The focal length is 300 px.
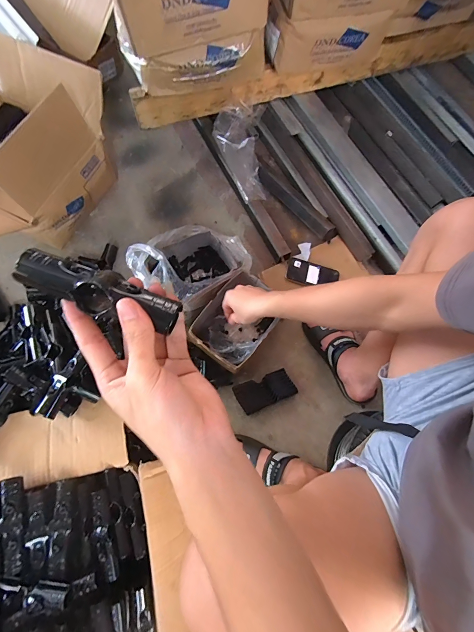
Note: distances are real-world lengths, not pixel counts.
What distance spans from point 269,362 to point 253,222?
40.1 cm

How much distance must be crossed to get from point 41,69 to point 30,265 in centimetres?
75.8

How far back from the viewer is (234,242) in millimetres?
798

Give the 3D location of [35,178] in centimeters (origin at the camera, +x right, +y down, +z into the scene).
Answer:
(-45.6, -31.2, 69.0)

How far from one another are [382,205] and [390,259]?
0.166 metres

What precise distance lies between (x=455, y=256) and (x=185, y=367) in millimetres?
413

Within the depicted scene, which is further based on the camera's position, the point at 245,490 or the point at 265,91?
the point at 265,91

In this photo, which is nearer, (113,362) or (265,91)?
(113,362)

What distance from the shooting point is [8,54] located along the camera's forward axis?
72.4cm

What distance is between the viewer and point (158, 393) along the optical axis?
8.34 inches

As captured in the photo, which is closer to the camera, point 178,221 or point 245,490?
point 245,490

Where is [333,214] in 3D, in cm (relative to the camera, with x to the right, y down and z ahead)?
(28.5, -30.0, 89.5)

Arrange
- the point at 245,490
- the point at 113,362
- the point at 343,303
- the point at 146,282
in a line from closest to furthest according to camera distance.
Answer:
the point at 245,490 → the point at 113,362 → the point at 343,303 → the point at 146,282

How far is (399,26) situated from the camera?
89.7cm

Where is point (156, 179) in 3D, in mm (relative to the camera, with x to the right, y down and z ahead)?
(-245, -416, 930)

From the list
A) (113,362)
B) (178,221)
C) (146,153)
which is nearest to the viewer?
(113,362)

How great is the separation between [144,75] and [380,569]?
1065 mm

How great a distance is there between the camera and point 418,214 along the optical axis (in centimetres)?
87.7

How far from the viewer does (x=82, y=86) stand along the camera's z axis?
71.0 centimetres

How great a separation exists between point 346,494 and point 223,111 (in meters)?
0.971

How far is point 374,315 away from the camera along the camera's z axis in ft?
1.426

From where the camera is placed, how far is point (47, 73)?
2.303ft

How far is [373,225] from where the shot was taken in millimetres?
849
